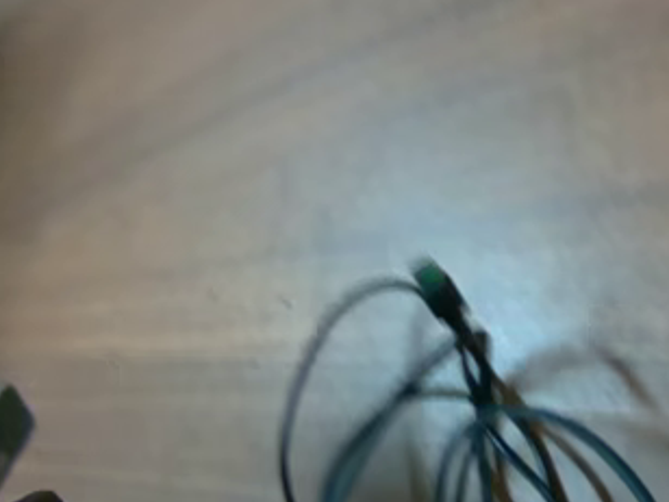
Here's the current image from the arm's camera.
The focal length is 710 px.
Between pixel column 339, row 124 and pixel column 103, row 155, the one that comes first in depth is pixel column 339, row 124.
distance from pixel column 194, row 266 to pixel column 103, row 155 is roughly 18 centimetres
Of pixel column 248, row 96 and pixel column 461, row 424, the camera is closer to pixel column 461, row 424.
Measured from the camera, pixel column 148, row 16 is 56 centimetres away.
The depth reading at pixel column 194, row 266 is 43 centimetres.
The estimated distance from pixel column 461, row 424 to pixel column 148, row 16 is 43 centimetres.
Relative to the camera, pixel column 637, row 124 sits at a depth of 24 centimetres.
